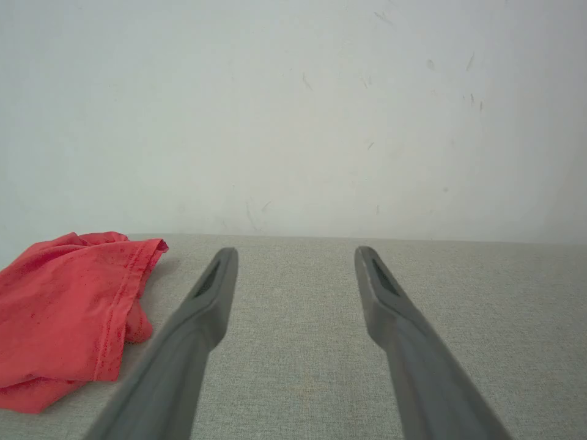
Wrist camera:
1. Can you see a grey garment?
No
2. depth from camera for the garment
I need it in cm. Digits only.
26.8
